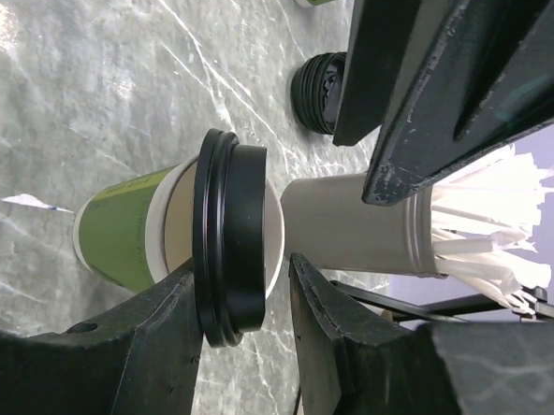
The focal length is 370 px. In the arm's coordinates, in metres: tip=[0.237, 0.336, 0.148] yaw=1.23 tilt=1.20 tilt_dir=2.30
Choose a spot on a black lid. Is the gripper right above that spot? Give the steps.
Black lid: pixel (231, 228)
Going straight down, the gripper lands at: (86, 255)
Gap right in the picture: about -0.022 m (measured parallel to the ground, though from here the point appears right of the landing spot)
Gap up in the picture: about 0.012 m
Picture right, in the arm's axes = (cos(yaw), sin(yaw)) = (cos(1.23), sin(1.23)) = (0.334, 0.942)
Picture up, in the arm's axes = (-sin(yaw), cos(yaw)) = (-0.942, 0.334)
Move = gap right * picture right + gap up * picture up = -0.022 * (0.334, 0.942) + 0.012 * (-0.942, 0.334) = (-0.019, -0.017) m
Target = tip + move = (0.237, 0.336) + (-0.019, -0.017) = (0.218, 0.319) m
Length of the move = sqrt((-0.019)^2 + (-0.017)^2) = 0.025 m
Lined up (within 0.02 m)? 0.025 >= 0.02, so no
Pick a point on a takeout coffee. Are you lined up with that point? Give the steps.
Takeout coffee: pixel (120, 233)
Going straight down, the gripper lands at: (86, 255)
Gap right in the picture: about -0.016 m (measured parallel to the ground, though from here the point appears right of the landing spot)
Gap up in the picture: about 0.012 m
Picture right, in the arm's axes = (cos(yaw), sin(yaw)) = (cos(1.23), sin(1.23)) = (0.334, 0.942)
Picture up, in the arm's axes = (-sin(yaw), cos(yaw)) = (-0.942, 0.334)
Move = gap right * picture right + gap up * picture up = -0.016 * (0.334, 0.942) + 0.012 * (-0.942, 0.334) = (-0.017, -0.011) m
Target = tip + move = (0.237, 0.336) + (-0.017, -0.011) = (0.220, 0.325) m
Length of the move = sqrt((-0.017)^2 + (-0.011)^2) = 0.02025 m
Lined up (within 0.02 m)? 0.02025 >= 0.02, so no
